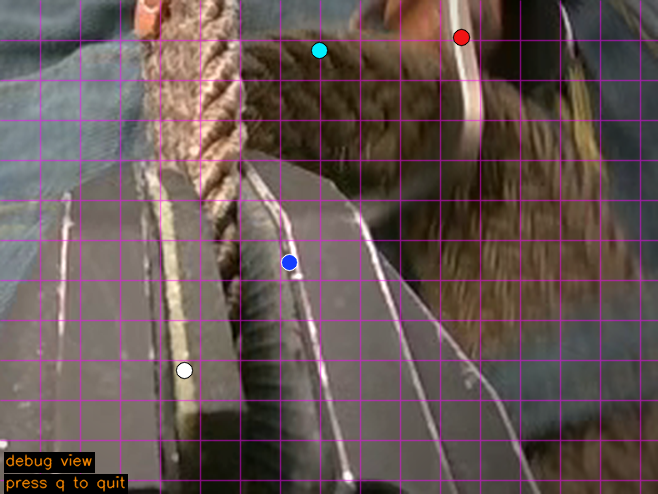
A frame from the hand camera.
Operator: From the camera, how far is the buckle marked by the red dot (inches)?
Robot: About 5.0 inches from the camera.
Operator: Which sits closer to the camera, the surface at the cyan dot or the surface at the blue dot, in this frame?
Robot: The surface at the blue dot is the nearer one.
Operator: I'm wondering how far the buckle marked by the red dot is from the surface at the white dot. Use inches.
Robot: ~3.0 inches
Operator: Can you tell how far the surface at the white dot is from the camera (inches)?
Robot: Close to 2.6 inches.
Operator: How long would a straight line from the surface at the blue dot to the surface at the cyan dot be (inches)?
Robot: The distance is about 1.9 inches.
